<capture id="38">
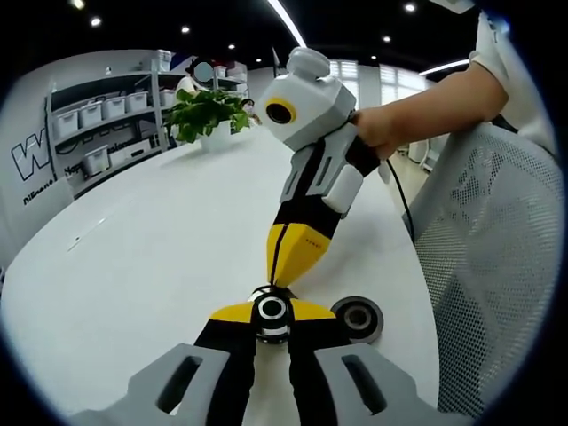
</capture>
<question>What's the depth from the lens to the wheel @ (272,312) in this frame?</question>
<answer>122 millimetres</answer>
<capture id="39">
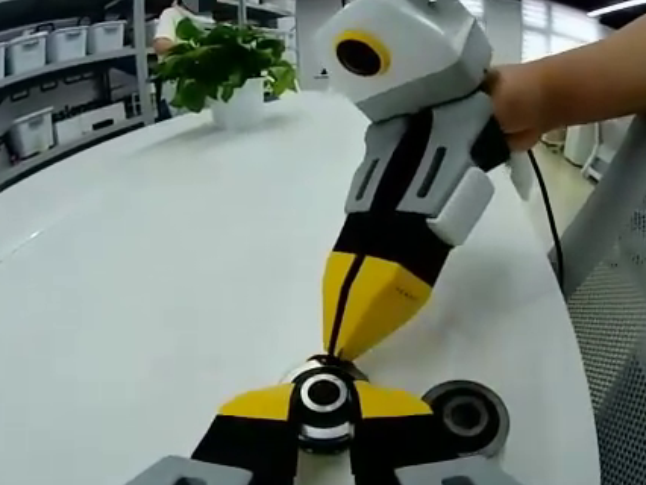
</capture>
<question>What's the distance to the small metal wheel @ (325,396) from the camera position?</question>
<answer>124 millimetres</answer>
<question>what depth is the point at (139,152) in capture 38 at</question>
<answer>1807 millimetres</answer>
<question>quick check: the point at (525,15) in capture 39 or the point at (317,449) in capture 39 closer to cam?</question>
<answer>the point at (317,449) in capture 39</answer>
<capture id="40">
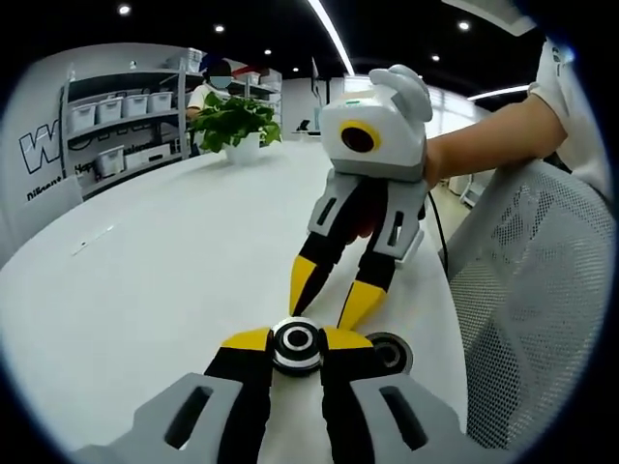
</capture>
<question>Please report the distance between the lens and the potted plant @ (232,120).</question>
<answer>621 millimetres</answer>
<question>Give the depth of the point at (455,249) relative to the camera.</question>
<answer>227 millimetres</answer>
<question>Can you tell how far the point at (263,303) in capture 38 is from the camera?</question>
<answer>128 millimetres</answer>
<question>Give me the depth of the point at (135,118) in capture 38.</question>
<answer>1599 millimetres</answer>
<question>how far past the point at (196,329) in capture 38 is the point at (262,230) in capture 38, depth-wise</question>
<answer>114 millimetres</answer>
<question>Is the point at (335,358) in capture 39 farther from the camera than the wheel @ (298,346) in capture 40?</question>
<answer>yes</answer>
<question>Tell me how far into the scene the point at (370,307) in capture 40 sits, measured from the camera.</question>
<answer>126 millimetres</answer>
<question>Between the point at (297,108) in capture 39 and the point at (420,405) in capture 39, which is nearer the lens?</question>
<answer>the point at (420,405) in capture 39</answer>
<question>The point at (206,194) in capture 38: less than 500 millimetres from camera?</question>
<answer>yes</answer>
